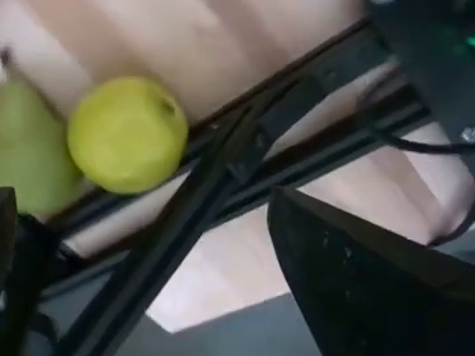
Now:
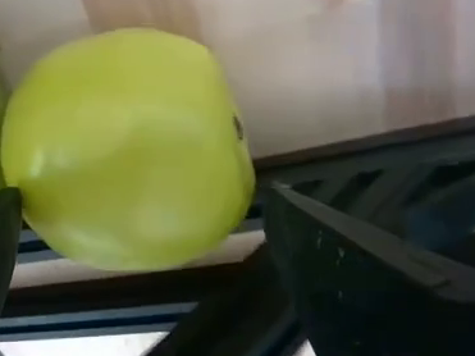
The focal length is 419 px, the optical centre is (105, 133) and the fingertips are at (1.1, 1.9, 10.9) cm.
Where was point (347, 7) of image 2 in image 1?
[208, 29]
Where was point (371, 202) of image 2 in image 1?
[250, 121]
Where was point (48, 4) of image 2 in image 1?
[71, 80]
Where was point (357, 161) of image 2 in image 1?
[248, 102]
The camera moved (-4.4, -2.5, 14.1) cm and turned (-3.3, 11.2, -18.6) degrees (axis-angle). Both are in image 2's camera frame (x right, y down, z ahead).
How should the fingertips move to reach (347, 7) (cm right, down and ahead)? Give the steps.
In image 1: (208, 29)
Lens distortion: small
Without the rotation = (208, 29) rotated by (3.3, -11.2, 18.6) degrees = (157, 32)
Shift in x = 157 - 347 = -190 px
Pixels from centre = 157 - 105 = 52 px
Depth = (focal length · move right - pixels from centre · move ahead) / shift = (419 · (-4.4) - 52 · 14.1) / (-190) = (-1843.6 - 733.2) / (-190) = -2576.8 / (-190) = 13.6 cm
Right of the camera = (x - centre x) · depth / focal length = (347 - 105) · 13.6 / 419 = 7.9 cm
Down from the camera = (y - centre y) · depth / focal length = (7 - 133) · 13.6 / 419 = -4.1 cm
From the fingertips = (right, down, depth) - fingertips = (7.9, -4.1, 13.6) - (1.1, 1.9, 10.9) = (6.8, -6.0, 2.7) cm
Would the fingertips close on that exact spot? no
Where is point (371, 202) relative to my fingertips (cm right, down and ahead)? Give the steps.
In image 1: (250, 121)
Lens distortion: small
Without the rotation = (250, 121) rotated by (3.3, -11.2, 18.6) degrees = (165, 130)
Shift in x = 165 - 371 = -206 px
Pixels from centre = 165 - 105 = 60 px
Depth = (focal length · move right - pixels from centre · move ahead) / shift = (419 · (-4.4) - 60 · 14.1) / (-206) = (-1843.6 - 846) / (-206) = -2689.6 / (-206) = 13.1 cm
Right of the camera = (x - centre x) · depth / focal length = (371 - 105) · 13.1 / 419 = 8.3 cm
Down from the camera = (y - centre y) · depth / focal length = (202 - 133) · 13.1 / 419 = 2.2 cm
From the fingertips = (right, down, depth) - fingertips = (8.3, 2.2, 13.1) - (1.1, 1.9, 10.9) = (7.2, 0.3, 2.2) cm
Would the fingertips close on that exact spot? no
